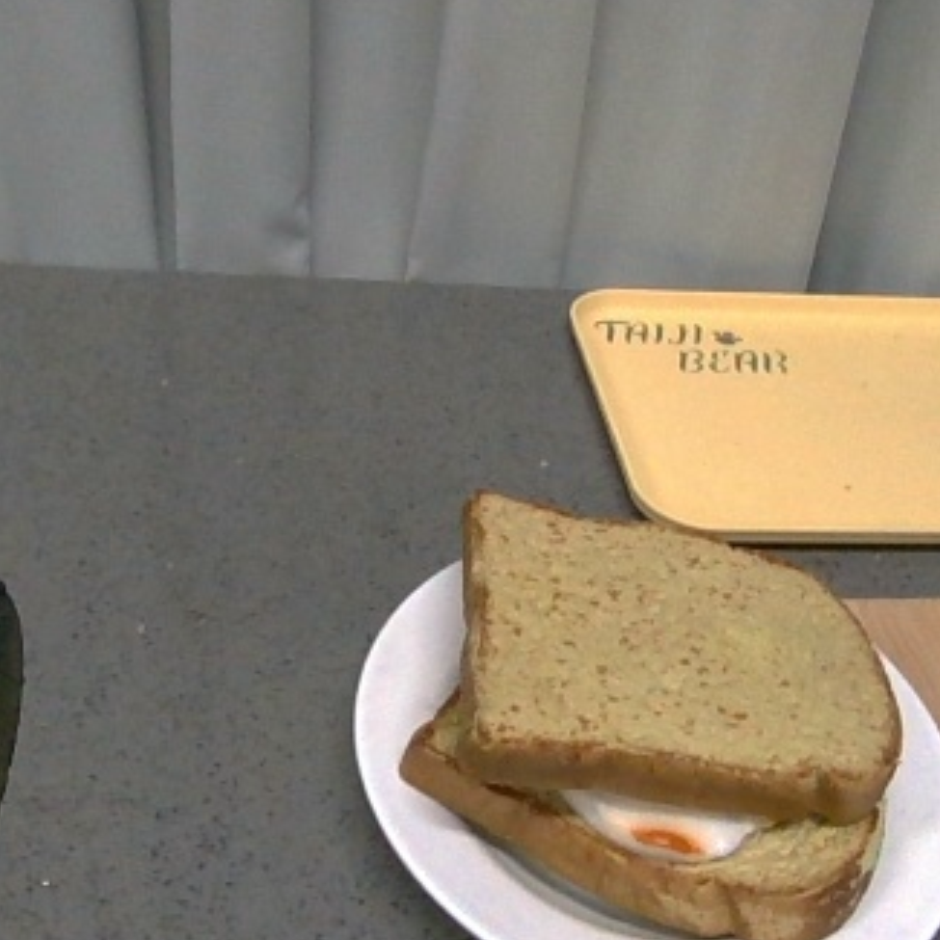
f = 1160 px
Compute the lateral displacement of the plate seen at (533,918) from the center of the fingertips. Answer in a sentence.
Taken left-right from the claw, the plate seen at (533,918) is located 1.3 inches to the right.

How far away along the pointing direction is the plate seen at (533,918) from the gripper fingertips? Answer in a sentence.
The plate seen at (533,918) lies ahead of the gripper tips, along the gripper axis, by 5.5 inches.

